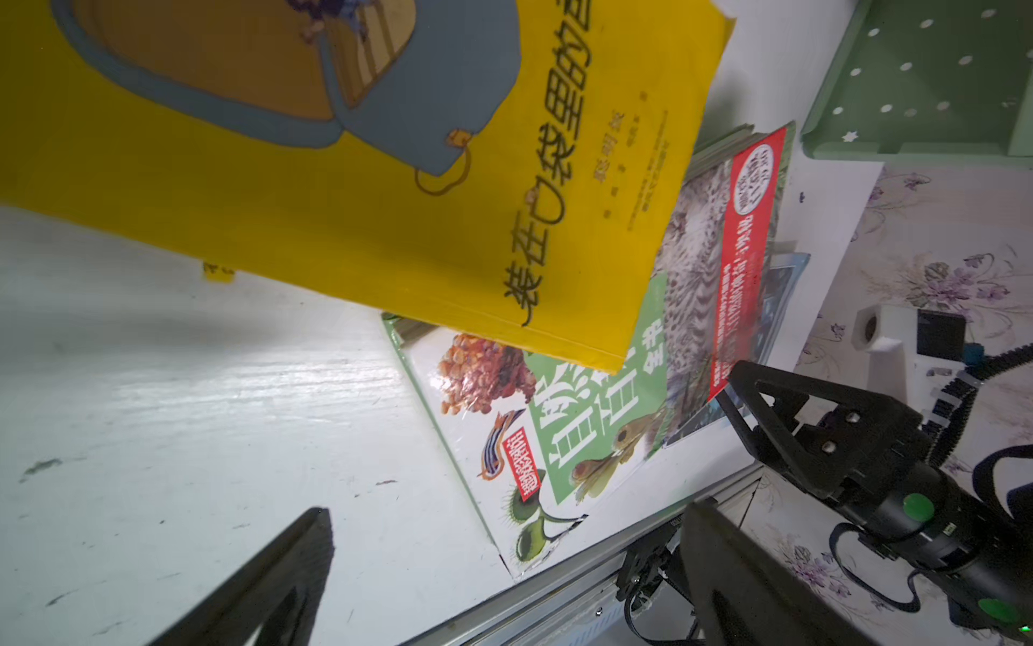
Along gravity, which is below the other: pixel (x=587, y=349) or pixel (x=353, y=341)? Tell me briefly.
Pixel (x=353, y=341) is lower.

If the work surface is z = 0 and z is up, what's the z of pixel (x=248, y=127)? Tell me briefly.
Its height is 2.4 cm.

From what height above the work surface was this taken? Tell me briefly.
It's 14.1 cm up.

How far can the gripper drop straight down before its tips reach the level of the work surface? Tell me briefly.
The drop is 8.7 cm.

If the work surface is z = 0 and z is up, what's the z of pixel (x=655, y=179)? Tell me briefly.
Its height is 4.7 cm.

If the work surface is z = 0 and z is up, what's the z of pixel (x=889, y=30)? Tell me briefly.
Its height is 2.6 cm.

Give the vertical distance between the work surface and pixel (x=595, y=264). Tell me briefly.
It's 4.7 cm up.

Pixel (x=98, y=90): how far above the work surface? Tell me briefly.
It's 2.1 cm up.

